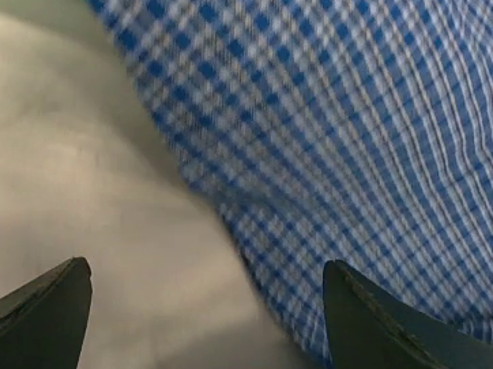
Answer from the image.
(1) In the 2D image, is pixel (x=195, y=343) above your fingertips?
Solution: No.
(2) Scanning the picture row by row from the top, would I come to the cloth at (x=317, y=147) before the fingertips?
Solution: Yes.
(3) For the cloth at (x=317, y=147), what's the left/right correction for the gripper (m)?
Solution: 0.031 metres to the right.
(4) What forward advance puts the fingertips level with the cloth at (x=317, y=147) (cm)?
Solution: About 3.0 centimetres.
